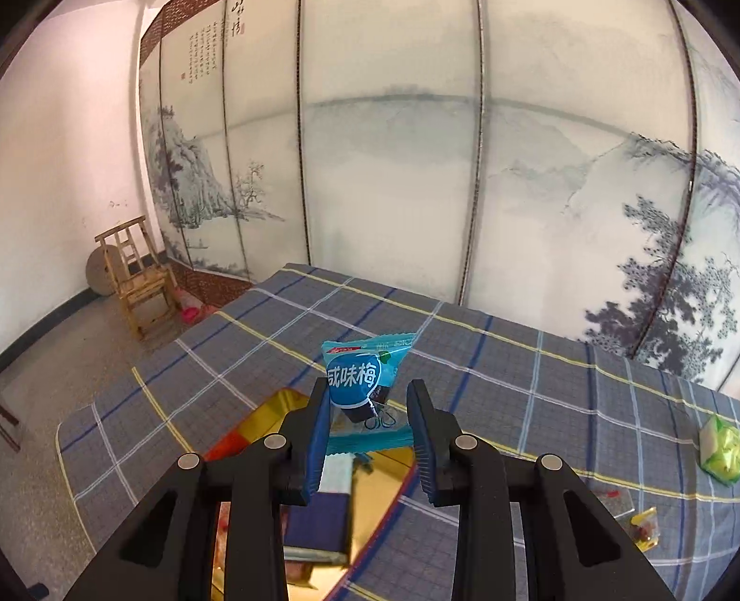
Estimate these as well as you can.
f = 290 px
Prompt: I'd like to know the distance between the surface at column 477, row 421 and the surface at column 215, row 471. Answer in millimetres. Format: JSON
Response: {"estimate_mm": 339}

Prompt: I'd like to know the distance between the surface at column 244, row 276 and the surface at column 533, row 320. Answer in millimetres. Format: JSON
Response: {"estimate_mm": 1235}

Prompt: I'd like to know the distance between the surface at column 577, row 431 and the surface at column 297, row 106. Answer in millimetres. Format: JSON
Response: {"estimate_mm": 971}

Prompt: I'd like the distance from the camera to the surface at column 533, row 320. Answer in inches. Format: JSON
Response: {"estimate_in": 25.0}

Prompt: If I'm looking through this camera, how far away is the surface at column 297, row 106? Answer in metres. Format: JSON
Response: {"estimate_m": 0.688}

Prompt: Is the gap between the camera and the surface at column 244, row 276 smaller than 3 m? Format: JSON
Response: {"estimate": true}

